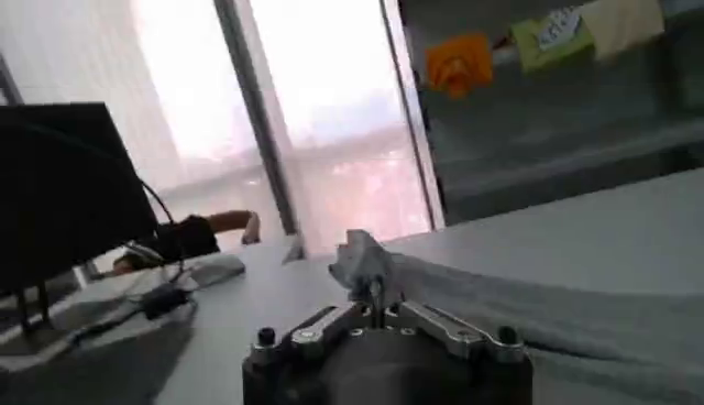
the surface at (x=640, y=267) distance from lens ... 14.1 inches
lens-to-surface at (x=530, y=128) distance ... 56.1 inches
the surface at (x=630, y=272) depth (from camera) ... 14.0 inches
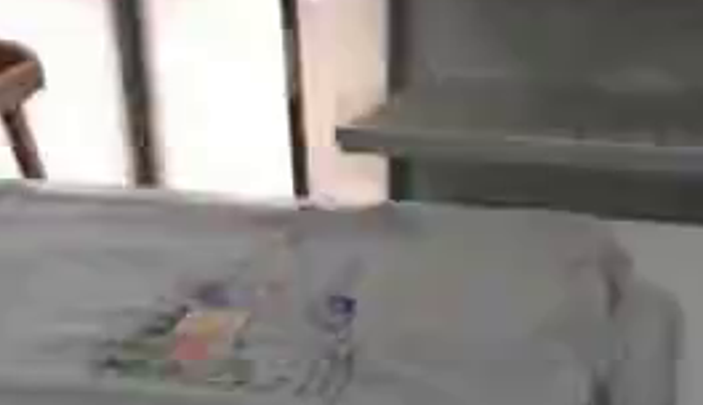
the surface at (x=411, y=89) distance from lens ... 63.2 inches
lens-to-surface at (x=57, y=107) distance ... 90.7 inches
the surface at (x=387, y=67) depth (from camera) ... 66.2 inches
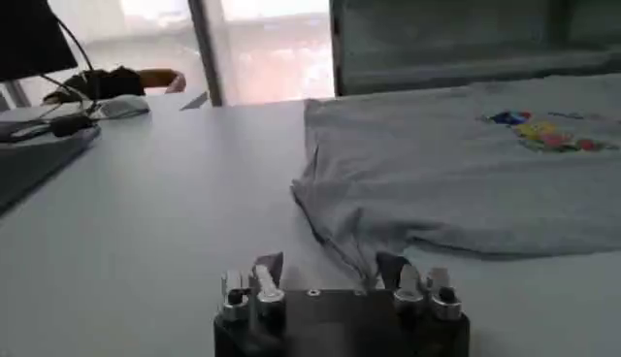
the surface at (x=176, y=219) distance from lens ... 12.3 inches
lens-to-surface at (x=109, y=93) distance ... 60.8 inches
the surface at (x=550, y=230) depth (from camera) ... 9.4 inches
